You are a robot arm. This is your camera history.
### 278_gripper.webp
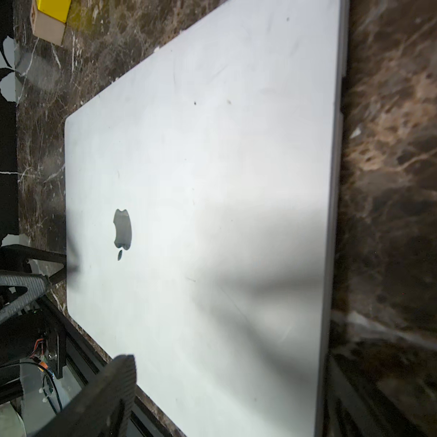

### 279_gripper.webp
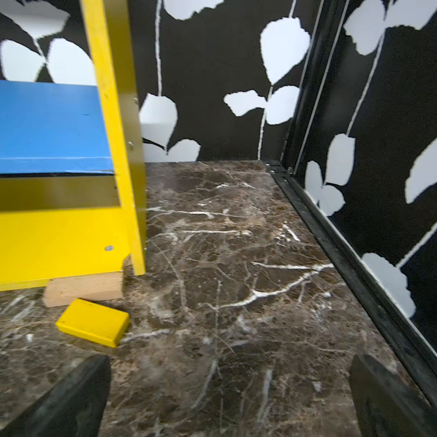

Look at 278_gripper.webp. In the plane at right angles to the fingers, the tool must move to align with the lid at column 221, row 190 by 0.1 inches to the left and 1.9 inches up.
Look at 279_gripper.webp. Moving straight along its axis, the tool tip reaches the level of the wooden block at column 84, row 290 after 5.5 inches.
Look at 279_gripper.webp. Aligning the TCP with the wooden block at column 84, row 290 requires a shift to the left.
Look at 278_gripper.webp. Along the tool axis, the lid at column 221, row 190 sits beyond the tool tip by 2.1 inches.
